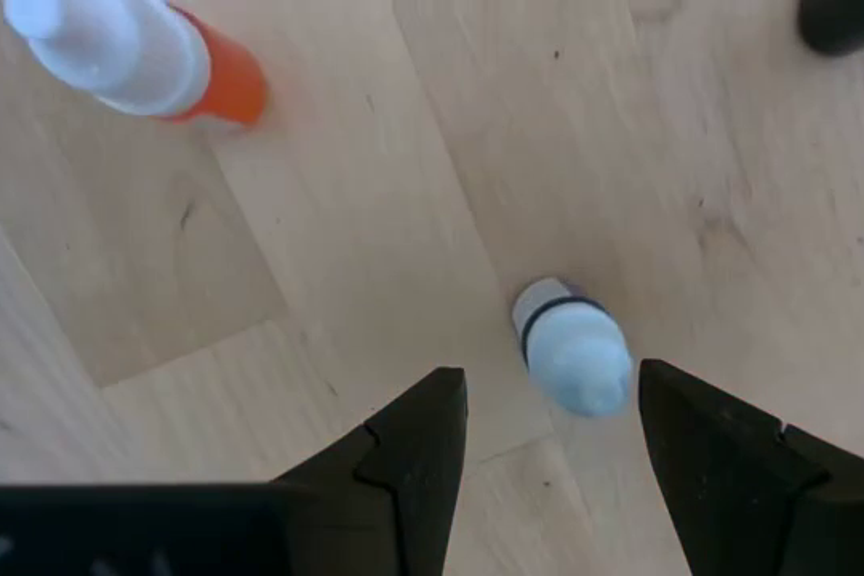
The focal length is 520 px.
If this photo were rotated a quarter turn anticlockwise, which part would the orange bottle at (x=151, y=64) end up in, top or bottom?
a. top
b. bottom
b

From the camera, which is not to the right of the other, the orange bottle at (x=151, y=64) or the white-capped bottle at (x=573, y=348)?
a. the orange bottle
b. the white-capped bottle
a

